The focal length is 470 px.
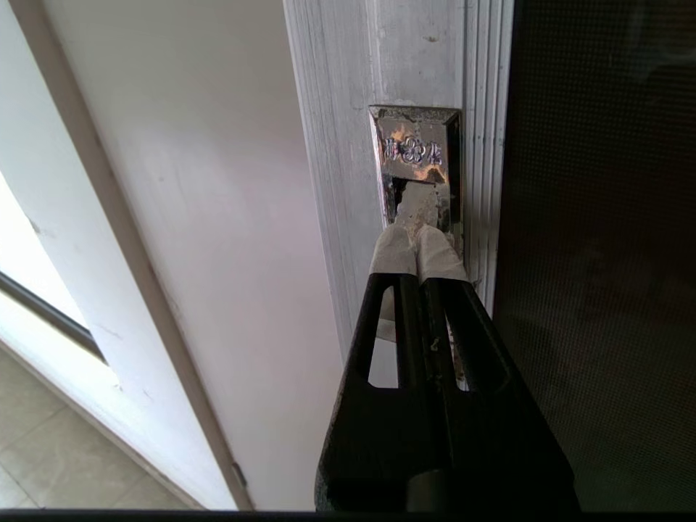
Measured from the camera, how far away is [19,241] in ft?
4.951

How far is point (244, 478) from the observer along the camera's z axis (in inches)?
46.67

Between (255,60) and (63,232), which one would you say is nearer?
(255,60)

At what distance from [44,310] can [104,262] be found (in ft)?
3.348

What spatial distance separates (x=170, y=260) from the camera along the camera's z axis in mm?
789

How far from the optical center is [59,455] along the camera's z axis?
6.110ft

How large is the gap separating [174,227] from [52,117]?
0.782ft

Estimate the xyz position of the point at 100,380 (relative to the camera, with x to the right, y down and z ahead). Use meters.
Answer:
(-0.761, 0.369, 1.491)

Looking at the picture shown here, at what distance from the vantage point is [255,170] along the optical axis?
0.521m

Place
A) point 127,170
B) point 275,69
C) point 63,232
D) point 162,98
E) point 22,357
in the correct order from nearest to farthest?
1. point 275,69
2. point 162,98
3. point 127,170
4. point 63,232
5. point 22,357

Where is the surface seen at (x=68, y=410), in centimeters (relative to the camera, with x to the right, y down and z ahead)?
(-117.2, 62.9, 203.8)

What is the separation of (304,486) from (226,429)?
0.774 ft

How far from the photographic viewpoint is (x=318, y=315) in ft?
1.942

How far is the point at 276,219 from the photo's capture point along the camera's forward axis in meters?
0.543

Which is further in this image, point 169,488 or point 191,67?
point 169,488

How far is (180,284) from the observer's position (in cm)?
81.3

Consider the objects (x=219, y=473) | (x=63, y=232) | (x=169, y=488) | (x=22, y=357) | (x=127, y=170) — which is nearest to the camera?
(x=127, y=170)

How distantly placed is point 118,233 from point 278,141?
0.470m

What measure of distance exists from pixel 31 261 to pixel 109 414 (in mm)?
575

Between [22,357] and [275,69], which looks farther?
[22,357]

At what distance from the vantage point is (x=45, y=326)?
65.28 inches

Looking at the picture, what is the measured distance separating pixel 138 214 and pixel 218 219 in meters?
0.226

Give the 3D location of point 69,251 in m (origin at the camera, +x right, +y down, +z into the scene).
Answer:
(-0.562, -0.019, 0.984)
